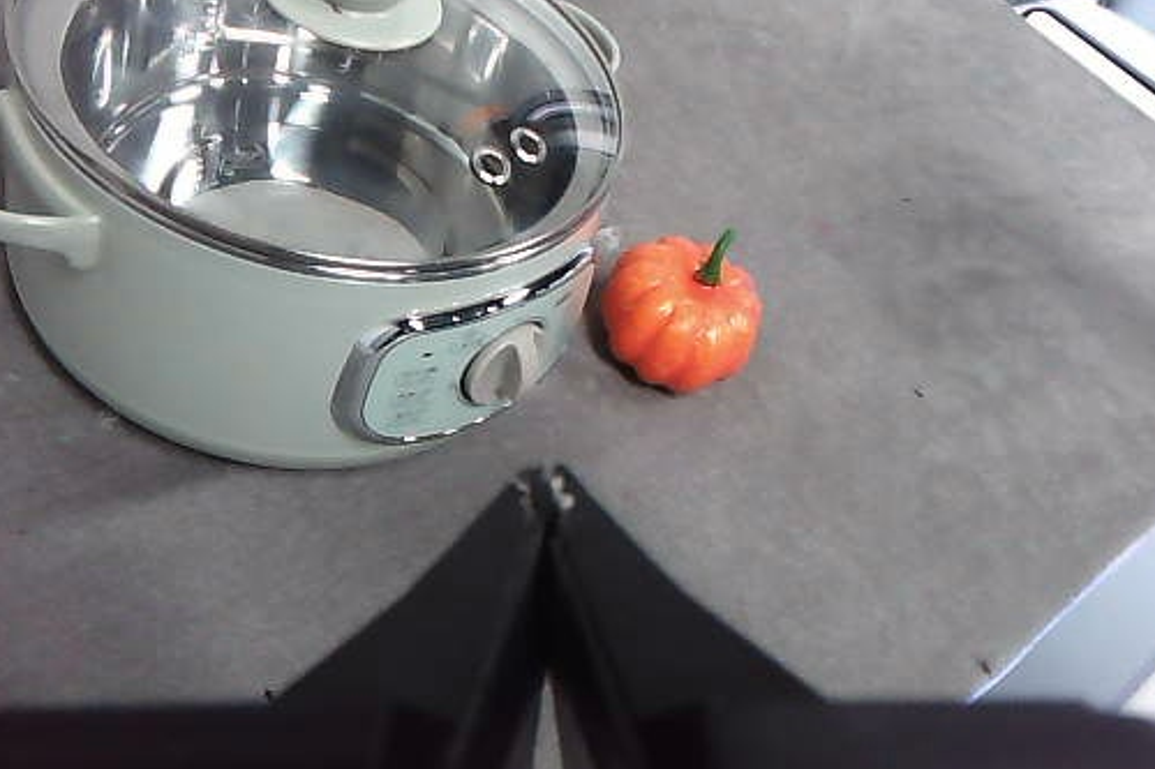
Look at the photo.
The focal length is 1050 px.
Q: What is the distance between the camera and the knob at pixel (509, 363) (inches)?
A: About 15.8 in from the camera.
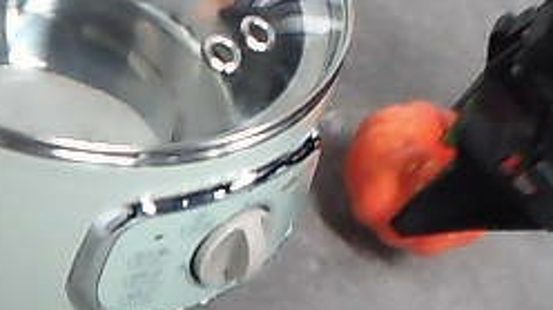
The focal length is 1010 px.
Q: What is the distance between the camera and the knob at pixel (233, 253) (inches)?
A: About 15.9 in from the camera.
